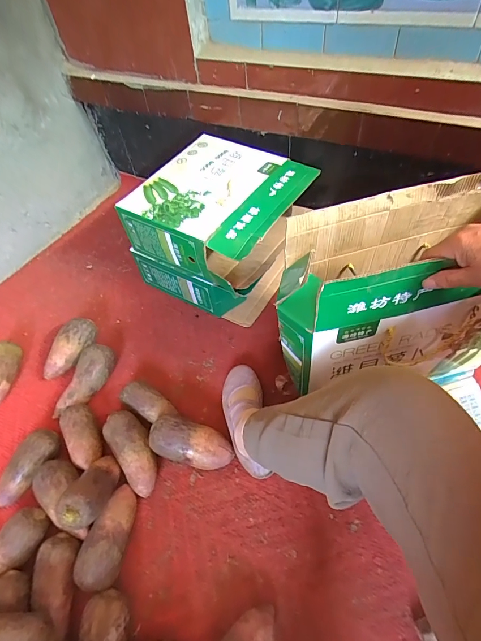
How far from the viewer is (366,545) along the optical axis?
614mm

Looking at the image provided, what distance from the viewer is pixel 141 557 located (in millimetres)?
623

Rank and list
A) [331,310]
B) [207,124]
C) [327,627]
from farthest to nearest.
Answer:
[207,124]
[327,627]
[331,310]

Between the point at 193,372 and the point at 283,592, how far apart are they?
1.492ft

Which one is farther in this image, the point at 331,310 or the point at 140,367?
the point at 140,367

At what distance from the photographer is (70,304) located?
97.0 centimetres

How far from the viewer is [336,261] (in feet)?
1.791

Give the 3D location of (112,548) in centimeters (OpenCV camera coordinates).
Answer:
(-21.4, 38.2, 59.3)

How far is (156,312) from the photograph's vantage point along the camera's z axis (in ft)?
3.115

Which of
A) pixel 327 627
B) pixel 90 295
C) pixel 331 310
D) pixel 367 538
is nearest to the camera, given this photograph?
pixel 331 310

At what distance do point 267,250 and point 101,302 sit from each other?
0.484 m

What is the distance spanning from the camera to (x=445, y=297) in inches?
17.94

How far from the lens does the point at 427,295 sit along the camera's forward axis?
44.5 centimetres

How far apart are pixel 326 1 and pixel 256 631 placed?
101.8cm

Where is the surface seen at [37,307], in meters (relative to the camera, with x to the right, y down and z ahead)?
(-0.556, -0.035, 0.966)

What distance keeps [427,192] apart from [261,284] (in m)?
0.534

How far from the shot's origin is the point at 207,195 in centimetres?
77.5

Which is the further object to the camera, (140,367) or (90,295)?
(90,295)

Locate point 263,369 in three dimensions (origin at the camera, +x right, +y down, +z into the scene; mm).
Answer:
(56, 116, 837)

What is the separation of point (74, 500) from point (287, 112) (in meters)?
0.872

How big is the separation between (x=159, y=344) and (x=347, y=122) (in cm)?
65.3

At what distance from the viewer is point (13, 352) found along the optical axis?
83.0 cm

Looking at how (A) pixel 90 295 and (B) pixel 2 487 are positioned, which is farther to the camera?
(A) pixel 90 295
